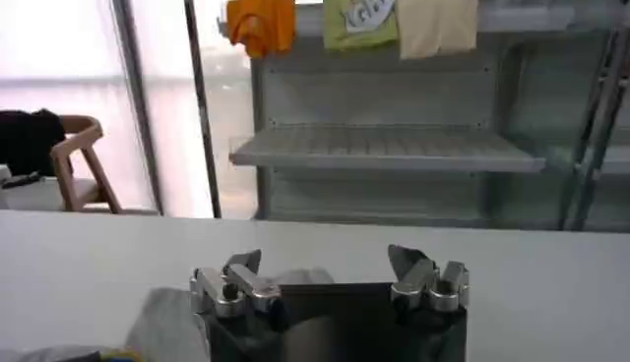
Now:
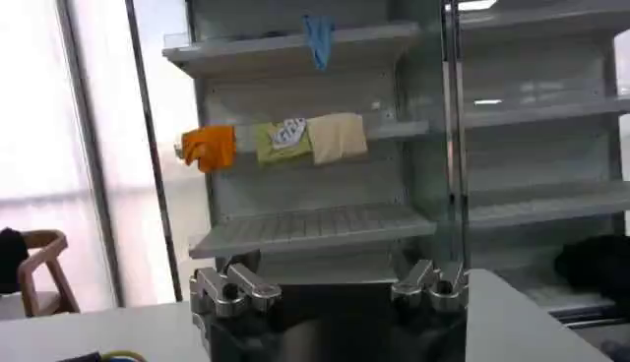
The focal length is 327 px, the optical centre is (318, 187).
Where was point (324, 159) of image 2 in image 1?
[413, 53]
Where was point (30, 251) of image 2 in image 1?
[65, 136]
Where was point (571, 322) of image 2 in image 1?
out of view
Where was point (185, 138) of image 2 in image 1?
[231, 7]
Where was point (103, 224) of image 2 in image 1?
[139, 116]
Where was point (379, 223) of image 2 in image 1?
[464, 150]
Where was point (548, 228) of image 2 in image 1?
out of view
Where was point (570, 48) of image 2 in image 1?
out of view
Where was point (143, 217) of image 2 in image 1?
[180, 113]
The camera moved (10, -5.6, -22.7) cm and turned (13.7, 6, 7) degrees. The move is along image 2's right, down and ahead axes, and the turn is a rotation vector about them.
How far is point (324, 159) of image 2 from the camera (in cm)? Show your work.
Match in image 1: (413, 53)
Lens distortion: small
Without the rotation = (413, 53) rotated by (-13.7, -6, -7) degrees = (361, 132)
Shift in x = 361 - 324 = 37 px
Pixels from centre = 361 - 318 = 43 px
Depth = (focal length * move right - pixels from centre * move ahead) / shift = (327 * 10 - 43 * (-22.7)) / 37 = (3270 - (-976.1)) / 37 = 4246.1 / 37 = 114.8 cm
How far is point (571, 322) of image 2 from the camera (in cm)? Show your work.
Match in image 1: out of view, so can't triangulate
Depth ~ 114.8 cm
